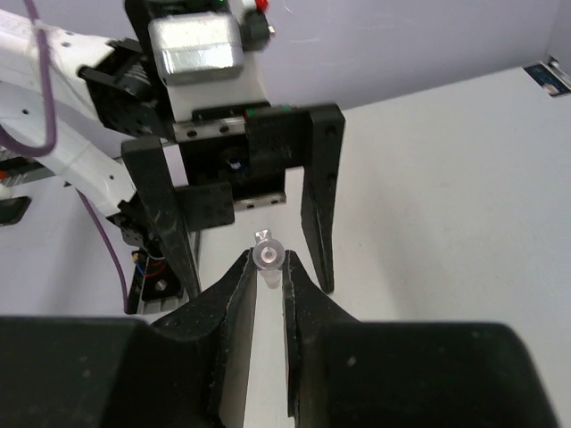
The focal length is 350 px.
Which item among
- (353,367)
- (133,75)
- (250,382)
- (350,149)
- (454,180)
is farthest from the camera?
(350,149)

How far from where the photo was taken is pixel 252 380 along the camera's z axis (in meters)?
0.449

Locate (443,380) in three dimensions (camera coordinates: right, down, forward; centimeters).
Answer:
(1.4, 1.5, 3.1)

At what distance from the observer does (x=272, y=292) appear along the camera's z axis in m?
0.519

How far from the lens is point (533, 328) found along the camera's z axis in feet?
1.333

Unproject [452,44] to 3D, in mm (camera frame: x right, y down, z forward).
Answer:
(333, -350, 689)

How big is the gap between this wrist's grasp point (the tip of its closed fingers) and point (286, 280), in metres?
0.042

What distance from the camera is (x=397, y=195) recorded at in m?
0.571

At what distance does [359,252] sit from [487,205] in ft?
0.670

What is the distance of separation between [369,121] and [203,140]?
53.9 cm

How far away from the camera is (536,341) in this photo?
0.398 metres

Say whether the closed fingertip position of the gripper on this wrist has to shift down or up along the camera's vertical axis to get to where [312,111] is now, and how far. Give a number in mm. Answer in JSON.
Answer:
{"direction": "up", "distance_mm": 84}

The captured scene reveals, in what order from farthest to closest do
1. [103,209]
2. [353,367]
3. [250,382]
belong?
[103,209]
[250,382]
[353,367]

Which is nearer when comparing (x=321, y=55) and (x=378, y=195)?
(x=378, y=195)

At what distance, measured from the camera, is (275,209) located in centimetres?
61.7

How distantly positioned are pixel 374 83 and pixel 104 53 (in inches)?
22.89

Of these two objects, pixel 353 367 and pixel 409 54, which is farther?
pixel 409 54

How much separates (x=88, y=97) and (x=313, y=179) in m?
0.218

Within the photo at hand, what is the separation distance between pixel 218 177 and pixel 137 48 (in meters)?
0.159

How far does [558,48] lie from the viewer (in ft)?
2.218

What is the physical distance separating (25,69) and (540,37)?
0.862 meters

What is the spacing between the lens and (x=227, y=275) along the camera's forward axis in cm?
11.3

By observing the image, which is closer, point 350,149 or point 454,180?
point 454,180

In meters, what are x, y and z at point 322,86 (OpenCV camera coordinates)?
(0.079, -0.284, 0.746)

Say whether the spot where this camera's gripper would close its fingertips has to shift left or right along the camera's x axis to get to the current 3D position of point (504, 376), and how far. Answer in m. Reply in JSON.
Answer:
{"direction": "right", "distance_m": 0.026}

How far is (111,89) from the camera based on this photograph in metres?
0.283

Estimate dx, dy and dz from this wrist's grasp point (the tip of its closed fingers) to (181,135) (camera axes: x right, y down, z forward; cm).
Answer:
(-5.7, -6.8, 6.4)
